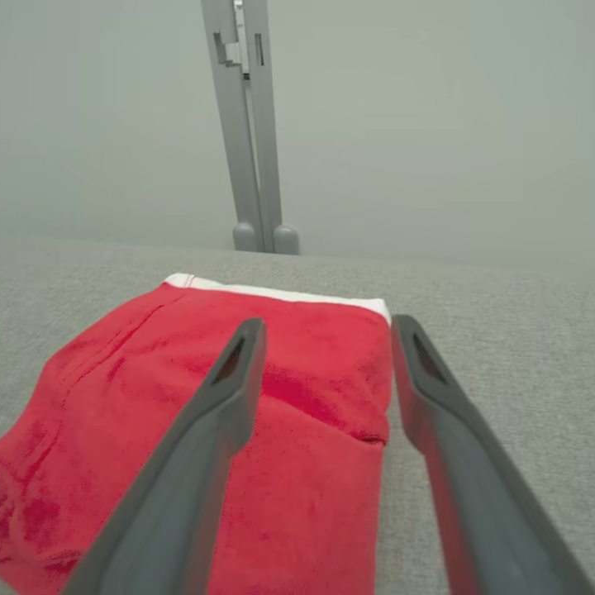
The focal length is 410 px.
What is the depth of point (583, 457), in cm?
20.3
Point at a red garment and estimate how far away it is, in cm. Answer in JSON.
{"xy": [130, 445], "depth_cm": 15.7}
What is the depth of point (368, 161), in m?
0.565
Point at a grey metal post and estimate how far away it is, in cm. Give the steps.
Location: (240, 125)
Edges: (221, 130), (275, 123)
Apparent size = √((275 - 221)² + (130 - 123)²) = 54 px
True size ≈ 7.7 cm
Distance = focal length × true size / apparent size = 410 × 7.7 / 54 = 58.5 cm
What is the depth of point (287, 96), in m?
0.531
